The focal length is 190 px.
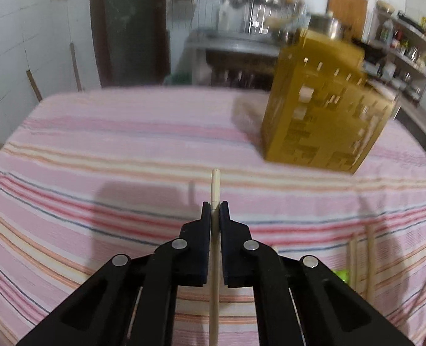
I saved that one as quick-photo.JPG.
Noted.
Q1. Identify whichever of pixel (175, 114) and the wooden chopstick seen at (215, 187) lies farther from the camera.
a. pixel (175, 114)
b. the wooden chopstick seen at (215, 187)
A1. a.

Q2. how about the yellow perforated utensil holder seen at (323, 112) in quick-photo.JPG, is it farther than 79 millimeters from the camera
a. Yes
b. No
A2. a.

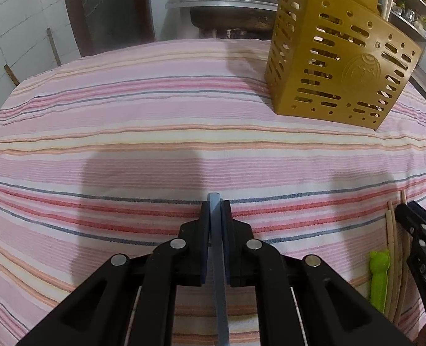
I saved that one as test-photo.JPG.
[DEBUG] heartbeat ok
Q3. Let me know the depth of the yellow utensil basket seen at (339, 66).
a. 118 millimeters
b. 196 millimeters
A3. a.

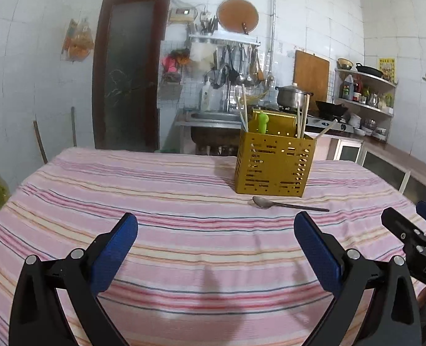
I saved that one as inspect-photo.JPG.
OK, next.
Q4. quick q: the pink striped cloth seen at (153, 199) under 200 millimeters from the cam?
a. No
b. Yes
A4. a.

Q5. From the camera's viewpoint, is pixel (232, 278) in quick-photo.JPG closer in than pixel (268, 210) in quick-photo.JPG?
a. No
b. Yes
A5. b.

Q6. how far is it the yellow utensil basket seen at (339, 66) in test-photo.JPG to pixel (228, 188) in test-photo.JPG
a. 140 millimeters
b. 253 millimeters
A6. a.

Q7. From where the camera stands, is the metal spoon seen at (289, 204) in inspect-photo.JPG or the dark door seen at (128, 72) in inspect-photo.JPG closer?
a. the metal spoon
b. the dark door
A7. a.

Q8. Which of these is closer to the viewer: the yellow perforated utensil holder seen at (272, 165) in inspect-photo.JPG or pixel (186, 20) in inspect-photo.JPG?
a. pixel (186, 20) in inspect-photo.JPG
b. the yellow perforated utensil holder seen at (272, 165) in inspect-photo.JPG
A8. b.

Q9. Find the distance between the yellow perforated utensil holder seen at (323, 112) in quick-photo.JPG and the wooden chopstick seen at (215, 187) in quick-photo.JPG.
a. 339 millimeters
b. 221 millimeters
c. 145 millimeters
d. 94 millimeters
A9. c.

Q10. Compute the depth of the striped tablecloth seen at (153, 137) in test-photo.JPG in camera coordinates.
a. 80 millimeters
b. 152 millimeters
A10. b.

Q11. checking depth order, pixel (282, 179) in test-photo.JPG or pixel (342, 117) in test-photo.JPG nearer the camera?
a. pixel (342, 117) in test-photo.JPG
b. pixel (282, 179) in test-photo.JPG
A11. b.

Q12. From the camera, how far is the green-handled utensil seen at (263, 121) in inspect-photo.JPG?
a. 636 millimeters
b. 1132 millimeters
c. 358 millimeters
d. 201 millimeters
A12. c.

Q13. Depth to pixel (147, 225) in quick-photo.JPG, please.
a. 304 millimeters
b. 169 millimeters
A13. b.

